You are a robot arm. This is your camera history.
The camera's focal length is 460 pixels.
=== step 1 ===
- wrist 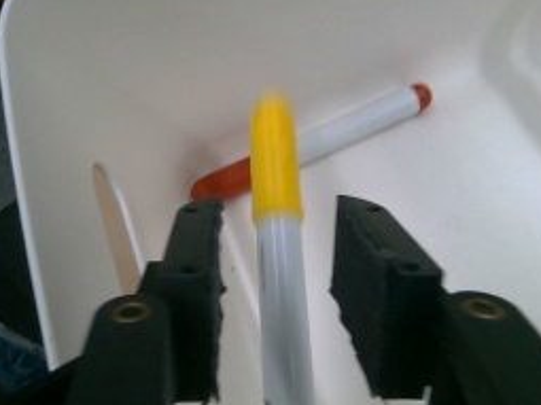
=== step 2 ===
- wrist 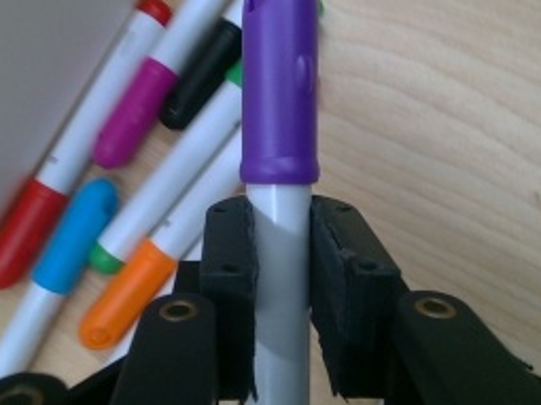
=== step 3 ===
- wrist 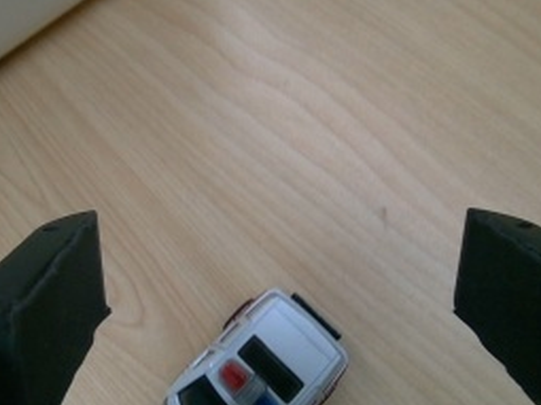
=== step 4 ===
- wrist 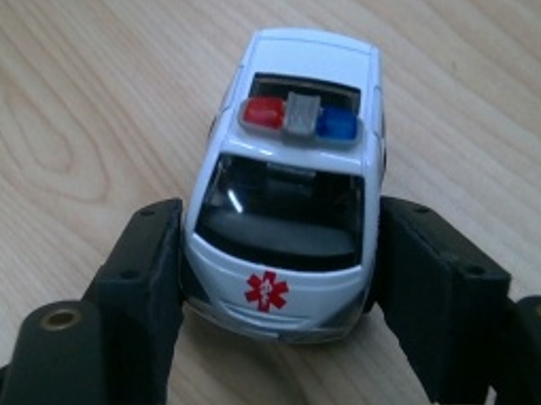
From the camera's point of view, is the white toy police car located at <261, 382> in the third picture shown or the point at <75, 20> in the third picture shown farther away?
point at <75, 20> in the third picture shown
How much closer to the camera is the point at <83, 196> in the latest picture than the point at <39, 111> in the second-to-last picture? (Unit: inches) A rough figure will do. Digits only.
3
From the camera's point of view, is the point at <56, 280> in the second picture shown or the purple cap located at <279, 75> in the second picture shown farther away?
point at <56, 280> in the second picture shown
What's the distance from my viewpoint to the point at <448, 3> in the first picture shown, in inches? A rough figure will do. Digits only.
9
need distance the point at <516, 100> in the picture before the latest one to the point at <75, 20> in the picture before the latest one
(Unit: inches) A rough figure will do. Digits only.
9
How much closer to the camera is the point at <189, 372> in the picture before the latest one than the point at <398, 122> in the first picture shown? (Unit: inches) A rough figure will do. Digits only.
4
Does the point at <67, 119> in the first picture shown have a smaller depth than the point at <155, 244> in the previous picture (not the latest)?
Yes.
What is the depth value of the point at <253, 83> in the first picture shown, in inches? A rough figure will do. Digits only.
8
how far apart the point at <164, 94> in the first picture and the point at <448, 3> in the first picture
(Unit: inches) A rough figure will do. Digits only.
5
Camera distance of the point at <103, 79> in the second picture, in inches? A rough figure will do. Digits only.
7
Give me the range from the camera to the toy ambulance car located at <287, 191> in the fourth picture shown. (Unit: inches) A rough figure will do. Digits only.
3
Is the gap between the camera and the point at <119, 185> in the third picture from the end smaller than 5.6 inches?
No.
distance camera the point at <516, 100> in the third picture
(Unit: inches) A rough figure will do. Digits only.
9
